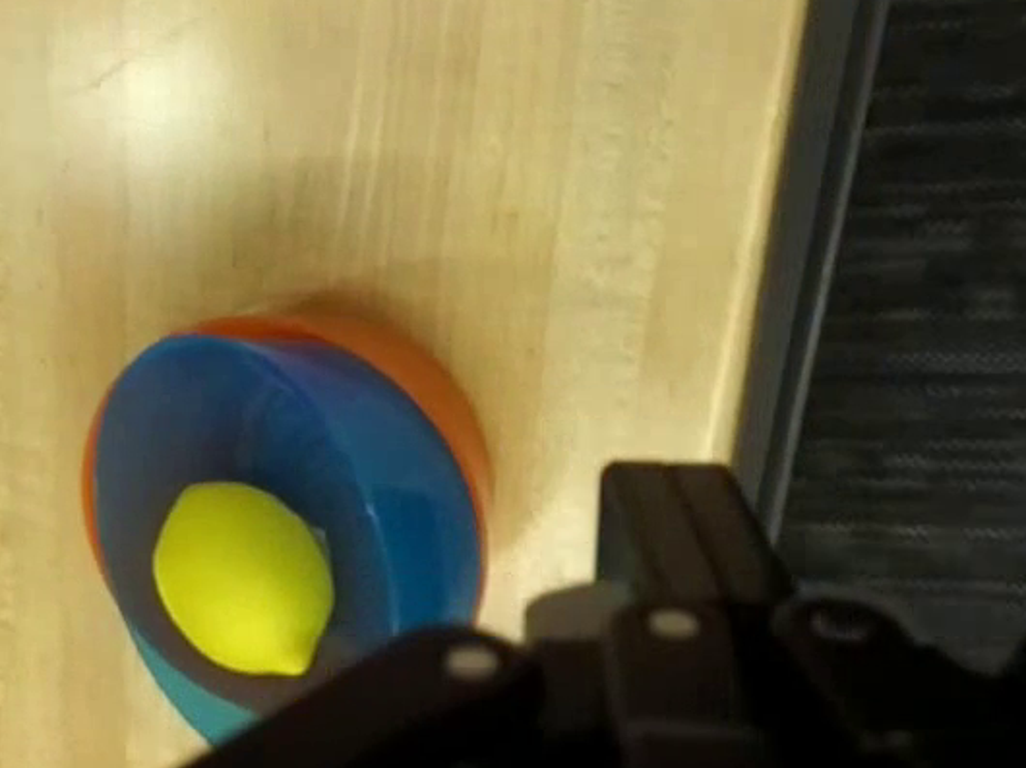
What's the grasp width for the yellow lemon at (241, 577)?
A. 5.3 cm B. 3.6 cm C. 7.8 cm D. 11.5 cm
A
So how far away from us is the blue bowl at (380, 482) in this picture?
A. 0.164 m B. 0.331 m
B
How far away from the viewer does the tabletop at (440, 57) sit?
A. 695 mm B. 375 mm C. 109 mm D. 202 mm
B
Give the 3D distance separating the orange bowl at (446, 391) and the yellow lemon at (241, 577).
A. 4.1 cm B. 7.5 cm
B
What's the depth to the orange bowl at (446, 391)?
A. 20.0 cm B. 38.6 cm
B
